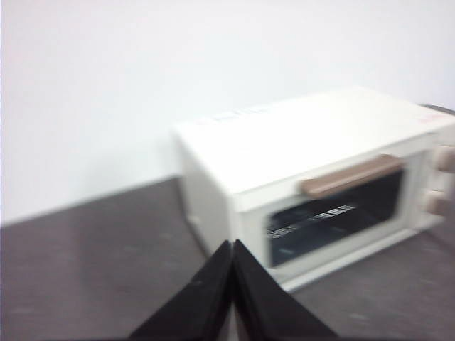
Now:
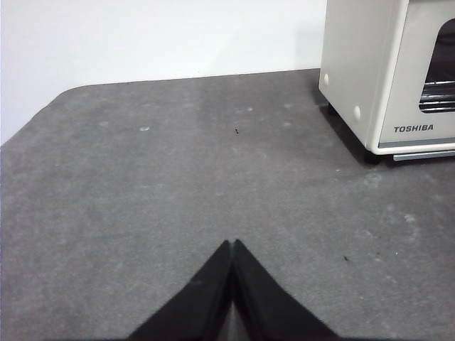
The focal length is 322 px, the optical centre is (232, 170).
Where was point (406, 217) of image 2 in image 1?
out of view
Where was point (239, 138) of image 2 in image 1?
[118, 298]
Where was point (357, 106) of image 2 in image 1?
hidden
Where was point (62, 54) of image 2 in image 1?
out of view
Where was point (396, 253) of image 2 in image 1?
out of view
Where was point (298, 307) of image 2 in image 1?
on the gripper
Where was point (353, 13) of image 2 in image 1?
[197, 189]
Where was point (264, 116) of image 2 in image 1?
[140, 256]
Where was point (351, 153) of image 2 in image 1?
hidden
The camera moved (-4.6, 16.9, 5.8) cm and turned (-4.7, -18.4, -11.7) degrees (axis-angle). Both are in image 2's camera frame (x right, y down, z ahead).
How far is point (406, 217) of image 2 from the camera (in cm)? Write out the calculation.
Same point in image 1: out of view, so can't triangulate
Depth ≈ 30.4 cm
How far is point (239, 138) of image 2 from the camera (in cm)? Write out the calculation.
Same point in image 1: (118, 298)
Lens distortion: small
Without the rotation = (118, 298) rotated by (4.7, 18.4, 11.7) degrees = (208, 248)
Parallax in y = 248 − 138 = 110 px
Pixels from centre = 248 − 170 = 78 px
Depth = (focal length × move down − pixels from centre × move ahead) / parallax = (322 × 16.9 − 78 × 5.8) / 110 = (5441.8 − 452.4) / 110 = 4989.4 / 110 = 45.4 cm
